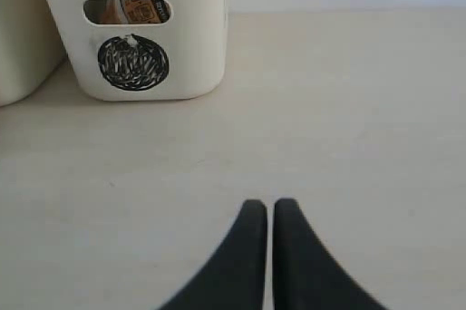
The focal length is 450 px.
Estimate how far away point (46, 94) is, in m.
0.492
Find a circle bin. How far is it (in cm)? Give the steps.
Pixel: (188, 45)
Opposite edges: (50, 6), (227, 6)
Apparent span = 227 - 50 = 177 px
True span: about 16.3 cm
Distance from the camera = focal length * true span / apparent span = 450 * 16.3 / 177 = 41.4 cm
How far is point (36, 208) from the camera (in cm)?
35.8
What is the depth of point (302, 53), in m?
0.571
